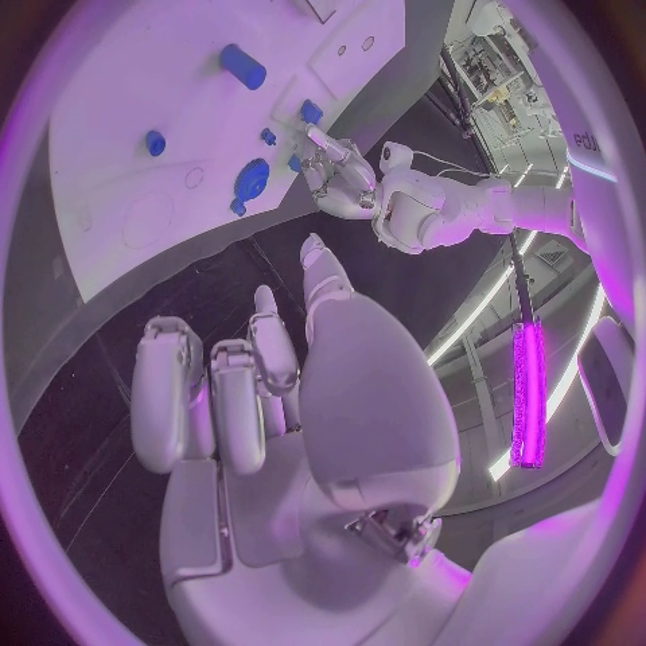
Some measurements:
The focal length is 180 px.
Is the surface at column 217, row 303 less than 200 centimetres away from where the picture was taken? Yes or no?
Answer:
yes
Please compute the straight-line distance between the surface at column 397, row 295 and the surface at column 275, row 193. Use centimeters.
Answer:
about 92.4 centimetres
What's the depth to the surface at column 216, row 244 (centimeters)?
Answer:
about 30.5 centimetres
